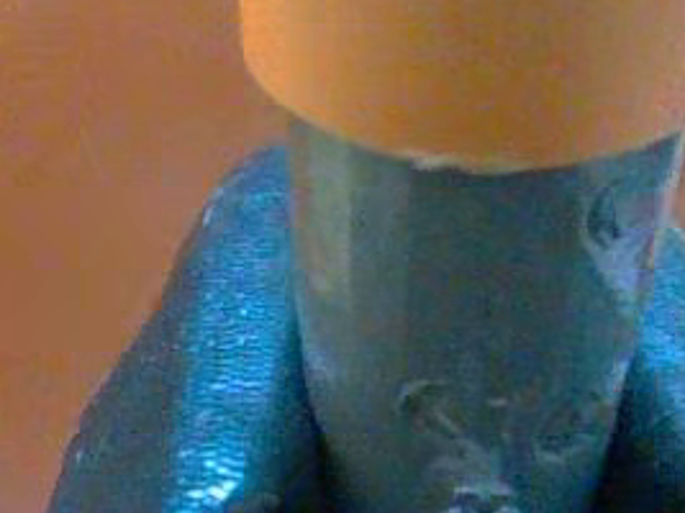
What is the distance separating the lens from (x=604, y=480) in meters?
0.069

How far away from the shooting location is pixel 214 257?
0.071 m

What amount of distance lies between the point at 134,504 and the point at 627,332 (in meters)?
0.029

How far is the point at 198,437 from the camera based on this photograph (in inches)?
2.44

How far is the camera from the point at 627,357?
2.46 inches

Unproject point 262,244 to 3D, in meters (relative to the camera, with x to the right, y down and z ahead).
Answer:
(-0.005, -0.001, 0.071)

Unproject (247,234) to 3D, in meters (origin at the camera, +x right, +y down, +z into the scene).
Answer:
(-0.006, -0.002, 0.072)

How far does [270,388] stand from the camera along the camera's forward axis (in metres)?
0.065

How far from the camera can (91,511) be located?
61mm

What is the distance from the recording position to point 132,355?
67 millimetres

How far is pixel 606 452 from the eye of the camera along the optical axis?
2.68 inches

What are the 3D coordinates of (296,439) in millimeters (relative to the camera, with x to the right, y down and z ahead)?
(-3, 11, 65)

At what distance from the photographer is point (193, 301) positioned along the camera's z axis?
0.225 ft
